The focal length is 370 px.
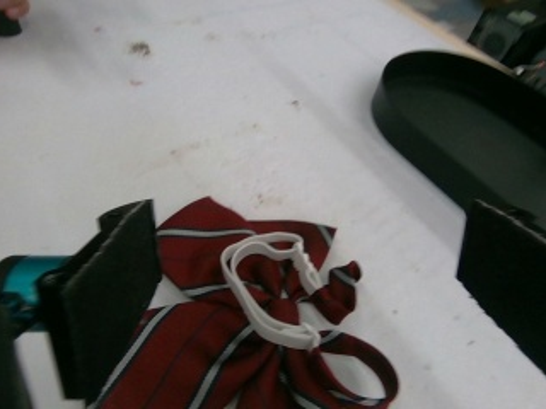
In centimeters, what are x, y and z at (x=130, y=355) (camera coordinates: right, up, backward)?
(-6.5, -6.9, -16.8)

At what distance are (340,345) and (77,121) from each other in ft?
0.786

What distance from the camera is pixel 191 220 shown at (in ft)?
0.716

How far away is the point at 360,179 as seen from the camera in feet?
0.906

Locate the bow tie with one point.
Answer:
(249, 341)

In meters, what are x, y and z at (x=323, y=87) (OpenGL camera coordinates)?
(0.047, 0.108, -0.344)

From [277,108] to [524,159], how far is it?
0.218m

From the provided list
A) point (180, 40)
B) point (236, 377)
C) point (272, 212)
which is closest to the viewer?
point (236, 377)

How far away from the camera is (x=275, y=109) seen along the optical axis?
12.35 inches

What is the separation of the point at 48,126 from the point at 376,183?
24.4 cm

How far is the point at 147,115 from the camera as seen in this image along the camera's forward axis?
288 millimetres

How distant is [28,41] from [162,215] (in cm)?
23.8

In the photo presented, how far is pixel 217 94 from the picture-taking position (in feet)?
1.039

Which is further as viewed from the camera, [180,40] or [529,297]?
[180,40]

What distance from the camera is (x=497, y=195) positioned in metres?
0.246

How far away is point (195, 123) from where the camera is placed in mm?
290

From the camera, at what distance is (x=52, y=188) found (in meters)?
0.234

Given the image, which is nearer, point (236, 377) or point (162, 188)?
point (236, 377)
